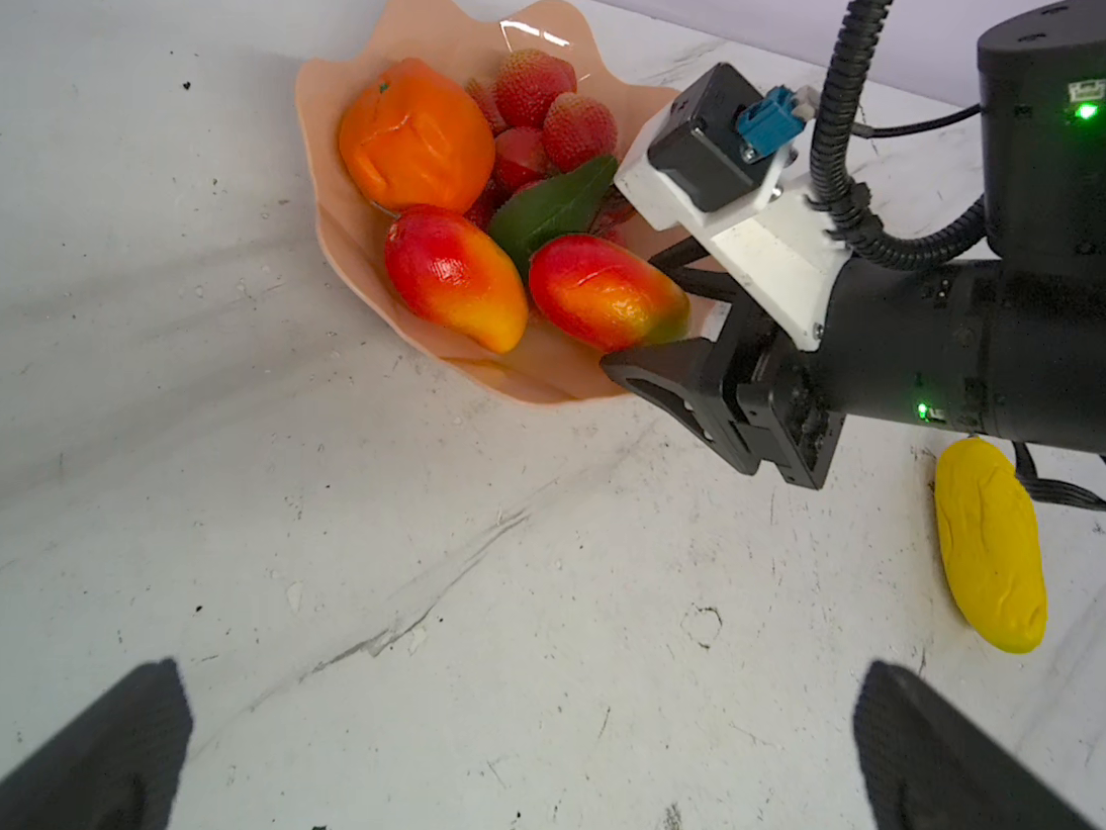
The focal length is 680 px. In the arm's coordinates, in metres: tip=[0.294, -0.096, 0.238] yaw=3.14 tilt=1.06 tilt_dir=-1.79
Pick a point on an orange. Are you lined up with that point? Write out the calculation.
Orange: pixel (413, 135)
Going straight down, the gripper lands at: (324, 755)
Error right in the image ≈ -0.004 m
Error up in the image ≈ 0.226 m
Image right, in the arm's axes = (cos(yaw), sin(yaw)) = (cos(3.14), sin(3.14)) = (-1.000, 0.002)
Image up, in the arm's axes = (-sin(yaw), cos(yaw)) = (-0.002, -1.000)
Move = error right · image right + error up · image up = -0.004 · (-1.000, 0.002) + 0.226 · (-0.002, -1.000) = (0.004, -0.226) m
New position = tip + move = (0.294, -0.096) + (0.004, -0.226) = (0.298, -0.322) m
Distance to move = √(0.004² + (-0.226)²) = 0.226 m
Lined up (within 0.02 m)? 0.226 ≥ 0.02, so no
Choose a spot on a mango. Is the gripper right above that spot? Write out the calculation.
Mango: pixel (609, 299)
Going straight down, the gripper lands at: (324, 755)
Error right in the image ≈ 0.090 m
Error up in the image ≈ 0.162 m
Image right, in the arm's axes = (cos(yaw), sin(yaw)) = (cos(3.14), sin(3.14)) = (-1.000, 0.002)
Image up, in the arm's axes = (-sin(yaw), cos(yaw)) = (-0.002, -1.000)
Move = error right · image right + error up · image up = 0.090 · (-1.000, 0.002) + 0.162 · (-0.002, -1.000) = (-0.090, -0.162) m
New position = tip + move = (0.294, -0.096) + (-0.090, -0.162) = (0.204, -0.258) m
Distance to move = √((-0.090)² + (-0.162)²) = 0.185 m
Lined up (within 0.02 m)? 0.185 ≥ 0.02, so no
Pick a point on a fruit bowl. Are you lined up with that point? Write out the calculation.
Fruit bowl: pixel (548, 371)
Going straight down, the gripper lands at: (324, 755)
Error right in the image ≈ 0.081 m
Error up in the image ≈ 0.152 m
Image right, in the arm's axes = (cos(yaw), sin(yaw)) = (cos(3.14), sin(3.14)) = (-1.000, 0.002)
Image up, in the arm's axes = (-sin(yaw), cos(yaw)) = (-0.002, -1.000)
Move = error right · image right + error up · image up = 0.081 · (-1.000, 0.002) + 0.152 · (-0.002, -1.000) = (-0.081, -0.152) m
New position = tip + move = (0.294, -0.096) + (-0.081, -0.152) = (0.213, -0.248) m
Distance to move = √((-0.081)² + (-0.152)²) = 0.172 m
Lined up (within 0.02 m)? 0.172 ≥ 0.02, so no
